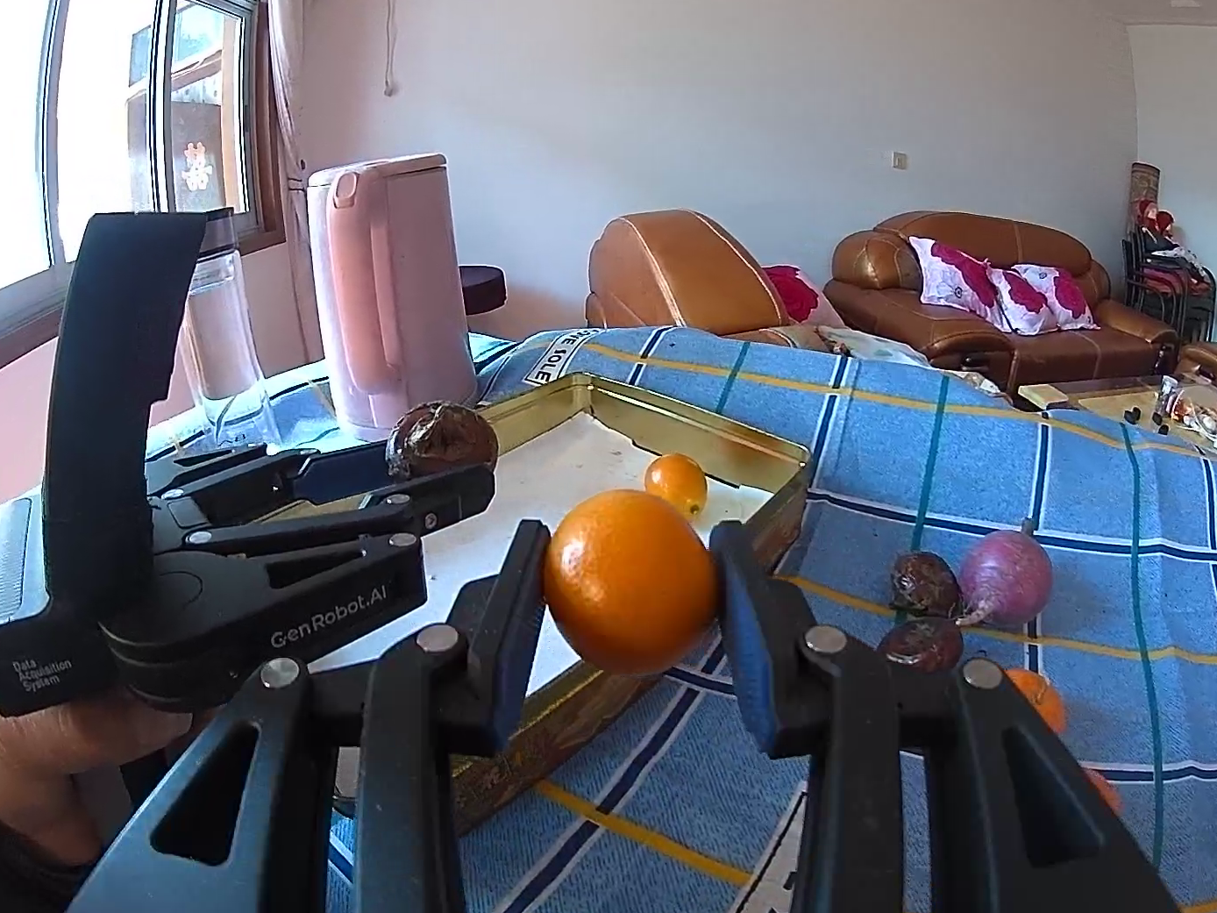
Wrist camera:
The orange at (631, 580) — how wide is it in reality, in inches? 1.3 in
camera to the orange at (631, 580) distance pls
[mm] 93 mm
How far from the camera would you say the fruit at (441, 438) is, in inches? 7.4 in
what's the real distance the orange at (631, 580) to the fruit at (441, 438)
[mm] 117 mm
